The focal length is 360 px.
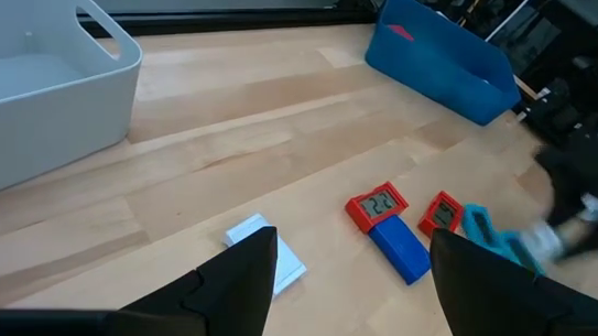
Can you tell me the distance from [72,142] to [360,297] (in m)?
0.258

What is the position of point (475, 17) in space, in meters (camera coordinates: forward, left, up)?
(2.185, -1.103, 0.943)

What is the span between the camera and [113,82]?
257mm

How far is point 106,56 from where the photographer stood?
0.306 m

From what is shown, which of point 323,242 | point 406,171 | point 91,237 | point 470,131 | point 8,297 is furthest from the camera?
point 470,131

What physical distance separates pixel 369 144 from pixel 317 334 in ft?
0.809

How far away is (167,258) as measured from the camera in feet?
0.881

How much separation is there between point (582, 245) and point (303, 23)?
48.5 cm

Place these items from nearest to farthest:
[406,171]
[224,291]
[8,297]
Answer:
[224,291], [8,297], [406,171]

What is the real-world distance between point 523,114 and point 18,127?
0.756 metres

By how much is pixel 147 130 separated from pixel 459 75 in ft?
1.479

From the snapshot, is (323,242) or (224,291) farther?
(323,242)

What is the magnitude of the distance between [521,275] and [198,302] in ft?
0.209

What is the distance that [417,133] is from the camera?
50.1 centimetres

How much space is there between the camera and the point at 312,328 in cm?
27.1

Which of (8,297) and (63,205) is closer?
(8,297)

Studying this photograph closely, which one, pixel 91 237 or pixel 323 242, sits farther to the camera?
pixel 323 242

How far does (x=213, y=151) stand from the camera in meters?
0.349

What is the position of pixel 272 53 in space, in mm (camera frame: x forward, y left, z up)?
(494, 35, 156)

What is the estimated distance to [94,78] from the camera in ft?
0.797

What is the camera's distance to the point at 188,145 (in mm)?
342

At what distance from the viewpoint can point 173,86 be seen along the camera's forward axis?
386mm

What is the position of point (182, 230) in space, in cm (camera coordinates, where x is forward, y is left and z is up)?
(28.6, 9.2, -5.0)
